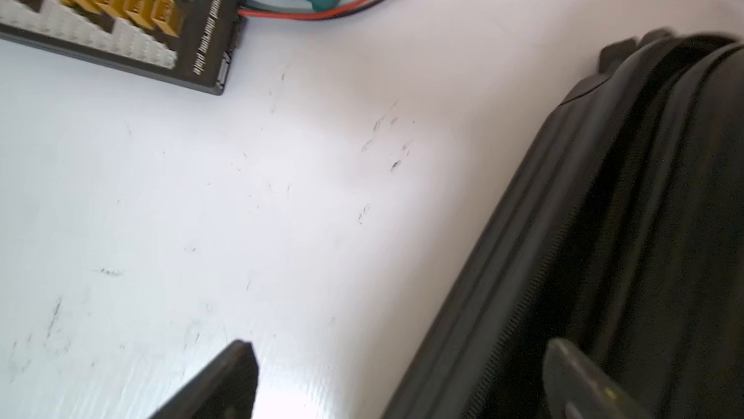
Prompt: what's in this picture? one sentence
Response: A wrist camera view of a marked white surface with a black zippered case on the right, a dark board with yellow connectors at the top left, and gripper tips at the bottom.

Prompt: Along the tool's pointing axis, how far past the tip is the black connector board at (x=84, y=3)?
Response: Around 142 mm forward.

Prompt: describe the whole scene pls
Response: A scuffed white surface takes up most of the view, with an open black zippered case or bag along the right side. At the top left is part of a dark board with yellow connectors, and red and black wires run near it by something teal. Two dark gripper fingertips poke in at the bottom edge.

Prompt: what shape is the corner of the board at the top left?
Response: It's a roughly square corner.

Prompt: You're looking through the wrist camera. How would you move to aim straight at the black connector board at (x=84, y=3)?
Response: I'd say 177 mm left and 82 mm up.

